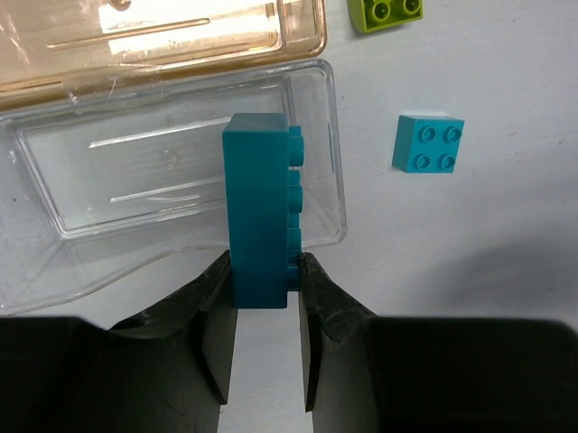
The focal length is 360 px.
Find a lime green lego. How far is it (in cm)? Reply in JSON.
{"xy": [372, 15], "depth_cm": 17.0}
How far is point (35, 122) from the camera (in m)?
0.182
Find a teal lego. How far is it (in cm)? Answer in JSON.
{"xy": [262, 146], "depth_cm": 10.7}
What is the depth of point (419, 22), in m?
0.195
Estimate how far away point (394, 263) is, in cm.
25.7
